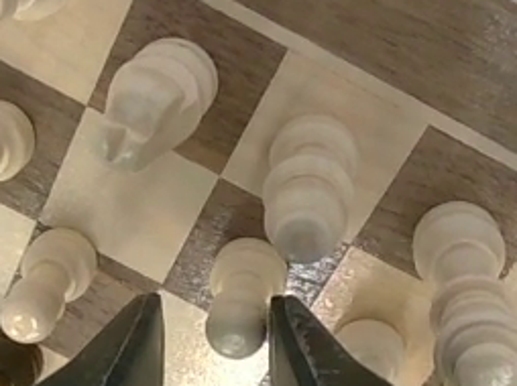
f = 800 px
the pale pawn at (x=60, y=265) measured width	0.013 metres.
